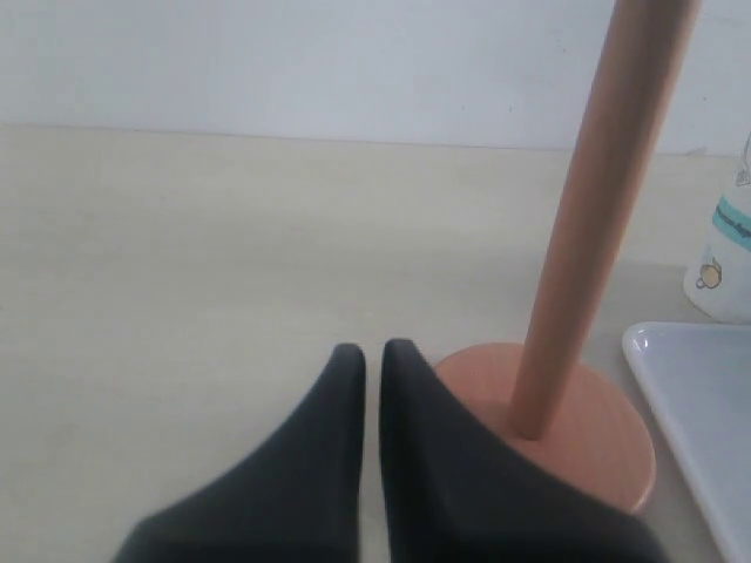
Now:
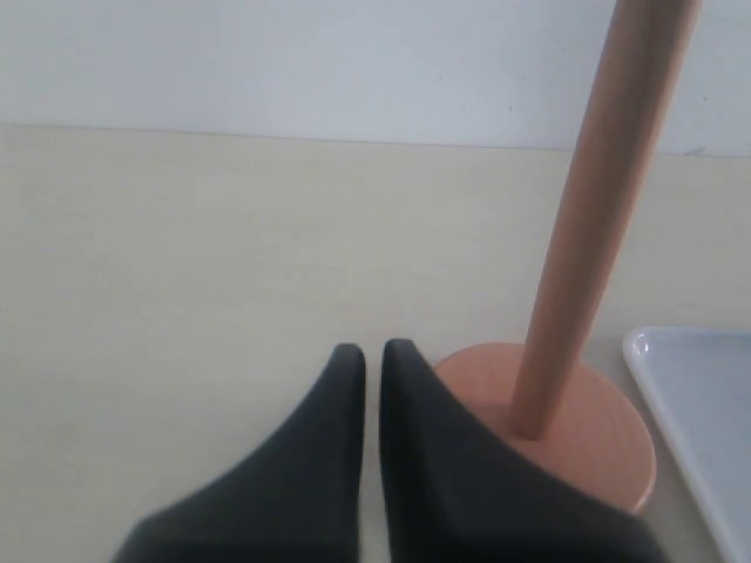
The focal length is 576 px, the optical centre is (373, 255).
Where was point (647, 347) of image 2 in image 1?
[646, 343]
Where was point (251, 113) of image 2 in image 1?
[250, 115]
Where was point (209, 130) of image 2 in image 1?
[208, 133]
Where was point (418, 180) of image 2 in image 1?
[417, 180]
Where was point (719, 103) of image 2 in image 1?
[718, 102]
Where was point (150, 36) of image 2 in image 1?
[149, 40]
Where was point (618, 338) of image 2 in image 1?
[618, 334]
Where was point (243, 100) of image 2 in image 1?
[242, 102]
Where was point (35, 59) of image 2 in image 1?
[35, 63]
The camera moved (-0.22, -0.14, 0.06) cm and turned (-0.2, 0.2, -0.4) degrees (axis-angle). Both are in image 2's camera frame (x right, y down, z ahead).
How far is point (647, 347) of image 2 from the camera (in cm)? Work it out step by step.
Match in image 1: (646, 343)
Lens distortion: small
Without the rotation = (646, 343) rotated by (0.2, -0.2, 0.4) degrees = (643, 343)
Parallax in x = 643 - 647 = -4 px, too small to triangulate
Depth by eye ≈ 39.5 cm
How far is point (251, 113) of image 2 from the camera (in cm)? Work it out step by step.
Match in image 1: (250, 115)
Lens distortion: small
Without the rotation = (250, 115) rotated by (0.2, -0.2, 0.4) degrees = (249, 112)
Parallax in x = 249 - 251 = -2 px, too small to triangulate
Depth by eye ≈ 67.1 cm
